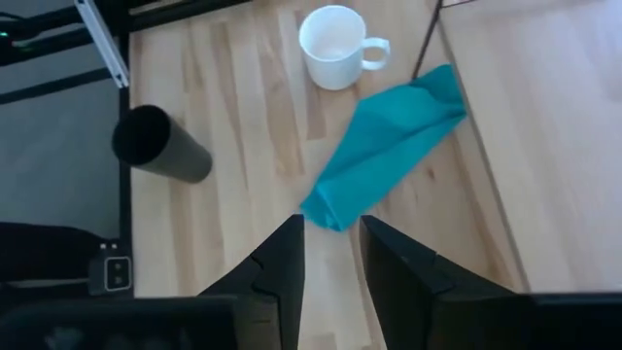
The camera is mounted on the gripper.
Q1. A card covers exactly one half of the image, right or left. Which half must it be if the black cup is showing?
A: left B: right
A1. B

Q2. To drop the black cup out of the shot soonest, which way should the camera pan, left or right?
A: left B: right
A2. B

